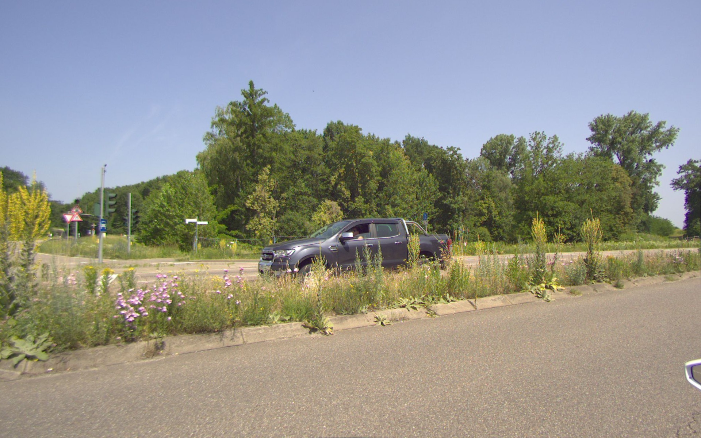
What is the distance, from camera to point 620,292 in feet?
26.2

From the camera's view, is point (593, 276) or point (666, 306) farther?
point (593, 276)

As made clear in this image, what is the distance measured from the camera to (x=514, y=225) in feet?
168

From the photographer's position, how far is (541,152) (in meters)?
52.3

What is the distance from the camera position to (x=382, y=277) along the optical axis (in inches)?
246

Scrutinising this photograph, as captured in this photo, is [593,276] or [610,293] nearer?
[610,293]

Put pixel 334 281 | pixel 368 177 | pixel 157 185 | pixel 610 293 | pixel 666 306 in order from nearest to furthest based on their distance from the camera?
pixel 334 281 → pixel 666 306 → pixel 610 293 → pixel 157 185 → pixel 368 177

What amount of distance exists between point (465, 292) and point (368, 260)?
88.8 inches

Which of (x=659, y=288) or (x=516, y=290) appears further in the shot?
(x=659, y=288)

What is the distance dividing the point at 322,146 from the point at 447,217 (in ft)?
95.6

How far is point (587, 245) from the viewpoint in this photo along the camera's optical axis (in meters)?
9.13

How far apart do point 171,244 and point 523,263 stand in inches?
1323

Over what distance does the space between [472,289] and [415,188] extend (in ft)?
194

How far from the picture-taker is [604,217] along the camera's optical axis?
6019cm

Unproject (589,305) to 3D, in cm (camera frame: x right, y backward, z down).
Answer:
(438, -665, 150)

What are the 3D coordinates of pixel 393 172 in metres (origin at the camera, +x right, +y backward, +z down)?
(6.41, -57.40, -7.53)

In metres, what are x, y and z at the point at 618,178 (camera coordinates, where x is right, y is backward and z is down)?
(50.34, -68.23, -7.93)

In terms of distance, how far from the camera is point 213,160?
182 feet

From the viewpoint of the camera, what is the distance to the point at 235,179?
61515 millimetres

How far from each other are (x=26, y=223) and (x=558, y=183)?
60.5 meters

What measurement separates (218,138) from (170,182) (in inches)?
697

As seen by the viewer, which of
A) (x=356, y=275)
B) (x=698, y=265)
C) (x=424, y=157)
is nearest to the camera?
(x=356, y=275)

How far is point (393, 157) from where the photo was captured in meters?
55.9
